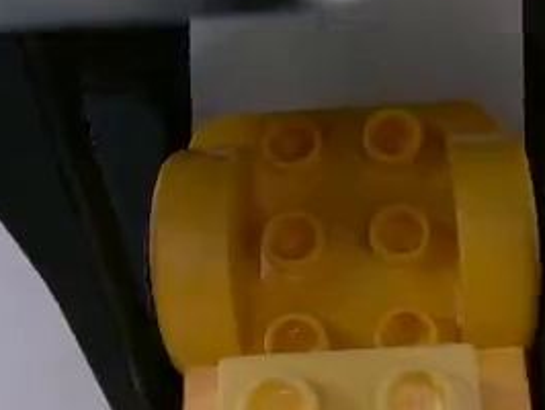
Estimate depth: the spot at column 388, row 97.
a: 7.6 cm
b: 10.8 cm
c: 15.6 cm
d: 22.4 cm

c: 15.6 cm

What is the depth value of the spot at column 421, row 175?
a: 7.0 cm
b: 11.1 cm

b: 11.1 cm

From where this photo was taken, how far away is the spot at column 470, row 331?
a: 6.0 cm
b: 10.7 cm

b: 10.7 cm

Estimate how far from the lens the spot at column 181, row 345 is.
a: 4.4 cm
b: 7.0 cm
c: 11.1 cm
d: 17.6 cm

c: 11.1 cm

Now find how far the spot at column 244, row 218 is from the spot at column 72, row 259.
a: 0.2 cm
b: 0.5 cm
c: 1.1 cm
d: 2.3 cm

d: 2.3 cm

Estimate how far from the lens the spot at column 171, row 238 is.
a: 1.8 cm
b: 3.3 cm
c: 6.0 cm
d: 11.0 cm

d: 11.0 cm

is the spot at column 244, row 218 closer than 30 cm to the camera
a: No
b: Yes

b: Yes

